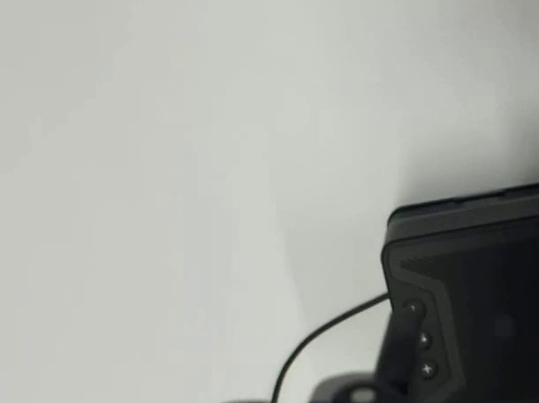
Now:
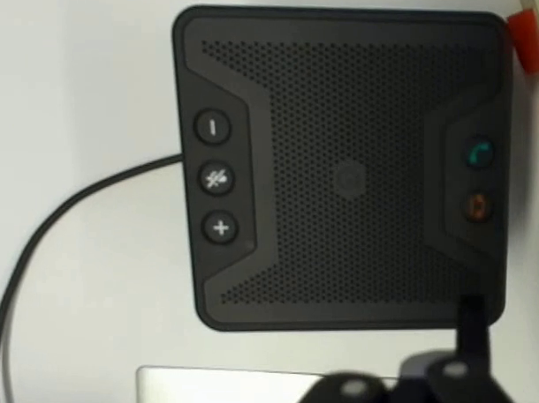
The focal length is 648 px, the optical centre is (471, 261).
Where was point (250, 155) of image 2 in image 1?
[439, 323]
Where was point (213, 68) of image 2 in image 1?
[409, 275]
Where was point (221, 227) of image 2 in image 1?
[427, 368]
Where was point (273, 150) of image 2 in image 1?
[453, 317]
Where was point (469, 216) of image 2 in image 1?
out of view
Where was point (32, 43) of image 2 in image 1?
[265, 250]
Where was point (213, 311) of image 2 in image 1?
out of view
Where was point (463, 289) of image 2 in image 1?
out of view
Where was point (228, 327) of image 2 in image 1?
out of view
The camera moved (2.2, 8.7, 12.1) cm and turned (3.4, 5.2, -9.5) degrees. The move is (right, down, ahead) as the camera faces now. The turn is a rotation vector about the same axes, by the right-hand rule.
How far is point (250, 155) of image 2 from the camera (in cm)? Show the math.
In image 1: (439, 323)
Lens distortion: small
Without the rotation = (439, 323) rotated by (-3.4, -5.2, 9.5) degrees = (366, 352)
Shift in y = 352 - 155 = 197 px
Pixels from centre = 352 - 261 = 91 px
Depth = (focal length * move down - pixels from centre * move ahead) / shift = (648 * 8.7 - 91 * 12.1) / 197 = (5637.6 - 1101.1) / 197 = 4536.5 / 197 = 23.0 cm
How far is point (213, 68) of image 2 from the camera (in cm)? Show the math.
In image 1: (409, 275)
Lens distortion: small
Without the rotation = (409, 275) rotated by (-3.4, -5.2, 9.5) degrees = (344, 298)
Shift in y = 298 - 68 = 230 px
Pixels from centre = 298 - 261 = 37 px
Depth = (focal length * move down - pixels from centre * move ahead) / shift = (648 * 8.7 - 37 * 12.1) / 230 = (5637.6 - 447.7) / 230 = 5189.9 / 230 = 22.6 cm
